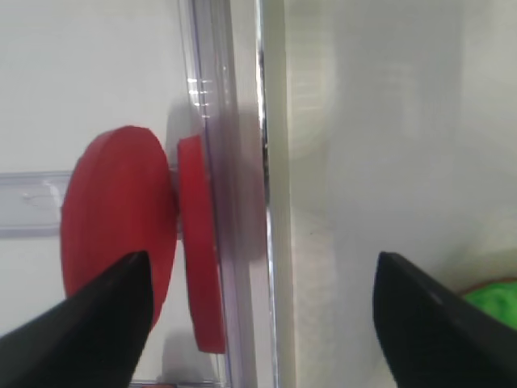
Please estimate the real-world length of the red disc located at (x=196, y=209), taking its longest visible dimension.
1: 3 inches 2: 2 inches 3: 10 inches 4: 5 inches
1: 3 inches

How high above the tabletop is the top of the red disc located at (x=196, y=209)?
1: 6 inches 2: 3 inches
2: 3 inches

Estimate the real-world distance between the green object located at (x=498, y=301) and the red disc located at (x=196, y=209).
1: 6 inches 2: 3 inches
1: 6 inches

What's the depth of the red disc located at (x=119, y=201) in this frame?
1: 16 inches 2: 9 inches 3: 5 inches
3: 5 inches

